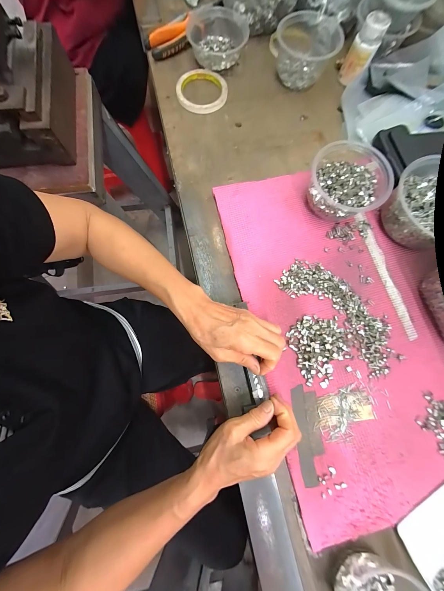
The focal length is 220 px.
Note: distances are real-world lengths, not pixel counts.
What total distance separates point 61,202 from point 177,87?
1.123 feet

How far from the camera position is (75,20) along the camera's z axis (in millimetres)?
533

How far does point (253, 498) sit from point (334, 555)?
0.121 meters

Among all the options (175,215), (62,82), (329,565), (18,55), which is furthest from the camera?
(175,215)

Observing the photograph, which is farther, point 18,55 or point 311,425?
point 18,55

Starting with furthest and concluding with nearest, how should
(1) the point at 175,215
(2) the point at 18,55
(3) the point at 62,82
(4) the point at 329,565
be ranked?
(1) the point at 175,215
(3) the point at 62,82
(2) the point at 18,55
(4) the point at 329,565

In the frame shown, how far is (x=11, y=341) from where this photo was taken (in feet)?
0.595

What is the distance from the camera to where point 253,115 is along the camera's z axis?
433 mm

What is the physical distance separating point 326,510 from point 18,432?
357mm

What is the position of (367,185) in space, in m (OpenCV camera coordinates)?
(0.214, -0.163, 0.342)

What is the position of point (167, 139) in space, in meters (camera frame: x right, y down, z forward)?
(-0.102, -0.285, 0.403)

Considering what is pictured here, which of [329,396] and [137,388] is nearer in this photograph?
[329,396]

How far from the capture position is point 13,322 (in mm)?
191

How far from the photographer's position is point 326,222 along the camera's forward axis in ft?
1.241

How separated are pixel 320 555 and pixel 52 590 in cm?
30.4

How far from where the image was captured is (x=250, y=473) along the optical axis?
23.0 centimetres

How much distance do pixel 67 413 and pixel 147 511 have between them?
0.480 feet

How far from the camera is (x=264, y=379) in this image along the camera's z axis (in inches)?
11.70

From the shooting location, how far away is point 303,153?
1.366 ft

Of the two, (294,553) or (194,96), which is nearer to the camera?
(294,553)

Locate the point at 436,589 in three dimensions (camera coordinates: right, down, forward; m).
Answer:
(0.248, 0.345, 0.263)

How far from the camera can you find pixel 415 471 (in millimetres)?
300

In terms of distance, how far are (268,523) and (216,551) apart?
0.235 metres
